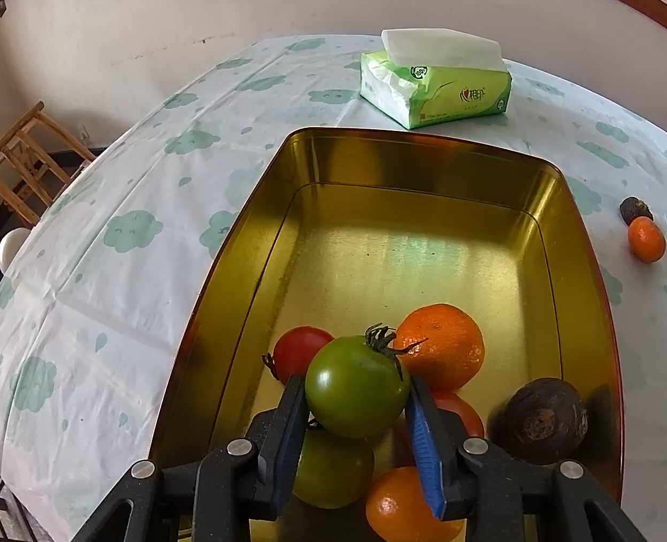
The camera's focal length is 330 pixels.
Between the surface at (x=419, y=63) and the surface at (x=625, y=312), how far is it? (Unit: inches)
roughly 10.1 in
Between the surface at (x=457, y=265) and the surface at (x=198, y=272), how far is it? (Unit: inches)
roughly 6.3 in
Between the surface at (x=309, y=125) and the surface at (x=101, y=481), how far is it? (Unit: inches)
roughly 12.8 in
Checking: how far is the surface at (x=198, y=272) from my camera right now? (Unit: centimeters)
roughly 20.0 cm
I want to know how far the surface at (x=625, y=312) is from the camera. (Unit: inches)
roughly 6.2 in
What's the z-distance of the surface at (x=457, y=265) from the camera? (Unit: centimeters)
roughly 18.8 cm
